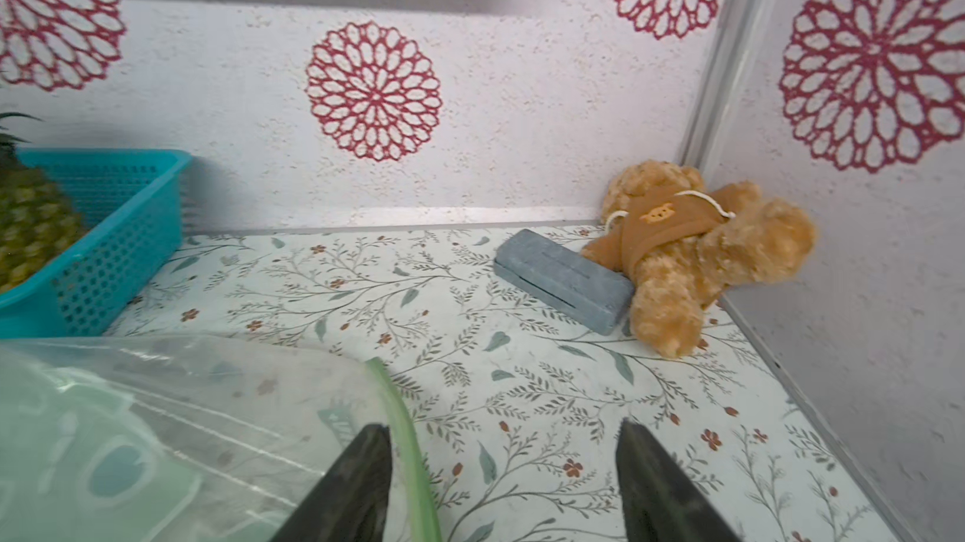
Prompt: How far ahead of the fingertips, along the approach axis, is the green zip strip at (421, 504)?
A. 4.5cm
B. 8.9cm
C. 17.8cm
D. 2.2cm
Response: B

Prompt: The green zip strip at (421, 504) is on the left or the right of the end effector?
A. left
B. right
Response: A

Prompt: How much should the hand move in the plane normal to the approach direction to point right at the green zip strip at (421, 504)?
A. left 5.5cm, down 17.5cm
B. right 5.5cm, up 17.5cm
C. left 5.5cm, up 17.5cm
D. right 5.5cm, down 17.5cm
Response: A

